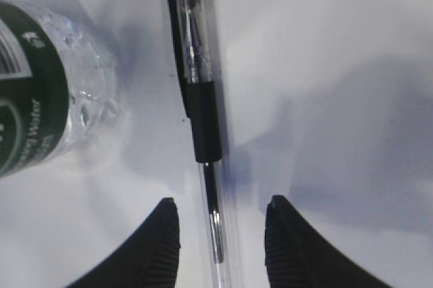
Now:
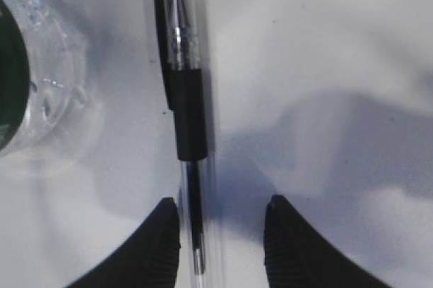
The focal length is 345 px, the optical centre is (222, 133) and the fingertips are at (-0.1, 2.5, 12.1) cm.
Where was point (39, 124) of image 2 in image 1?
[78, 131]
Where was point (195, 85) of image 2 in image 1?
[208, 95]
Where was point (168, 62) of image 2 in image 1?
[184, 77]
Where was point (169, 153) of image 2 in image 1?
[189, 154]
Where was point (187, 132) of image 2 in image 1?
[202, 137]
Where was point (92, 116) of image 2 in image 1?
[123, 124]
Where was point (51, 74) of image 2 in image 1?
[87, 88]
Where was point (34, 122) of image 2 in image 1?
[74, 129]
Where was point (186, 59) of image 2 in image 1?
[200, 74]
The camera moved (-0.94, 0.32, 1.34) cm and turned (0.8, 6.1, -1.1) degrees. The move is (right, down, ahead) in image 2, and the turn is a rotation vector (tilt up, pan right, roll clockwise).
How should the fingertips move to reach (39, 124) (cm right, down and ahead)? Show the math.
In image 1: (78, 131)
Lens distortion: small, but the point shifts too little to triangulate reliably
Depth ≈ 10.9 cm
Right of the camera = (x - centre x) * depth / focal length = (39 - 222) * 10.9 / 345 = -5.8 cm
Down from the camera = (y - centre y) * depth / focal length = (124 - 133) * 10.9 / 345 = -0.3 cm
Offset = (right, down, depth) - fingertips = (-5.8, -0.3, 10.9) - (-0.1, 2.5, 12.1) = (-5.7, -2.8, -1.2) cm
Between the fingers? no
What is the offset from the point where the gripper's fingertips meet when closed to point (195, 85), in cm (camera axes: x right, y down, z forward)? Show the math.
In image 1: (208, 95)
Lens distortion: small
Without the rotation = (208, 95) rotated by (-0.8, -6.1, 1.1) degrees = (172, 99)
Shift in x = 172 - 195 = -23 px
Pixels from centre = 172 - 222 = -50 px
Depth = (focal length * move right - pixels from centre * move ahead) / shift = (345 * (-0.94) - (-50) * 1.34) / (-23) = (-324.3 - (-67)) / (-23) = -257.3 / (-23) = 11.2 cm
Right of the camera = (x - centre x) * depth / focal length = (195 - 222) * 11.2 / 345 = -0.9 cm
Down from the camera = (y - centre y) * depth / focal length = (85 - 133) * 11.2 / 345 = -1.6 cm
Offset = (right, down, depth) - fingertips = (-0.9, -1.6, 11.2) - (-0.1, 2.5, 12.1) = (-0.8, -4.1, -0.9) cm
Between the fingers? no
